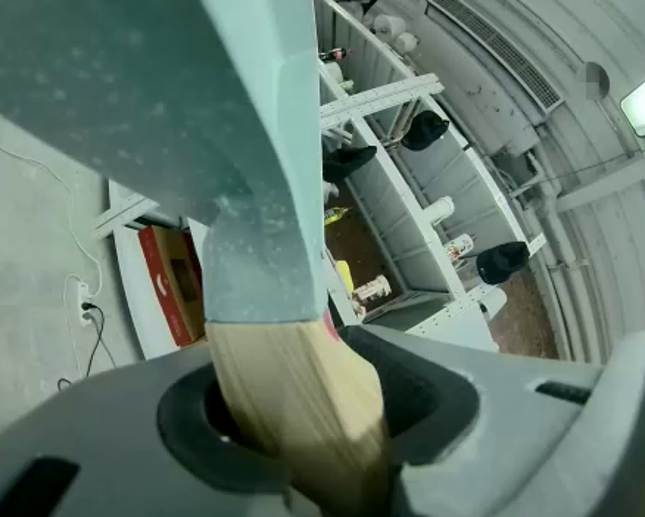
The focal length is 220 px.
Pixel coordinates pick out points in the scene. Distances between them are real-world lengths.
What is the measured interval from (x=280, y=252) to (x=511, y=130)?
1.795 m

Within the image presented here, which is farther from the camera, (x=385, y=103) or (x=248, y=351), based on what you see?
(x=385, y=103)

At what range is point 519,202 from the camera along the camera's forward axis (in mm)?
1265

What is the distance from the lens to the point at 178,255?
1.058 m

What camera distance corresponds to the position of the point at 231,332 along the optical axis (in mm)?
67

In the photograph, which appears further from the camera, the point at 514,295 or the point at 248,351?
the point at 514,295

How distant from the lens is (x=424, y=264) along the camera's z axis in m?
0.980

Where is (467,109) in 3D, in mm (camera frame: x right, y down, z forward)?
(1115, -1071, 1271)

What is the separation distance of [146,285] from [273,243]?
1150 mm

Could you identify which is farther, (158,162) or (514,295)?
(514,295)

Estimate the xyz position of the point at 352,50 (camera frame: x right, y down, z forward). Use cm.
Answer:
(22.7, -141.1, 112.1)

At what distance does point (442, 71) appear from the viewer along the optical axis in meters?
1.232

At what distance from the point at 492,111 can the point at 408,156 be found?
72.0cm

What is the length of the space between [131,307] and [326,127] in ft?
3.761

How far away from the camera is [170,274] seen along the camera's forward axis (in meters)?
0.949

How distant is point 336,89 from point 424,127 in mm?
459

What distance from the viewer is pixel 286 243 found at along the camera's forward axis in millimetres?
68

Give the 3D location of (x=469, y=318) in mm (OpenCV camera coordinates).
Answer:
(567, 250, 788)

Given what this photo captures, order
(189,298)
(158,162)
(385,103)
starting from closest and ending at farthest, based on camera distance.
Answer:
(158,162) → (385,103) → (189,298)

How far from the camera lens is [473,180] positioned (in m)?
0.900

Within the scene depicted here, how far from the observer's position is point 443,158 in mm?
1005

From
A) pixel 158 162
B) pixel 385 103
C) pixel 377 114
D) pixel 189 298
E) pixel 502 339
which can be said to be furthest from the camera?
pixel 502 339

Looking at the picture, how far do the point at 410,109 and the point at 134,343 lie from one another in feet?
6.031
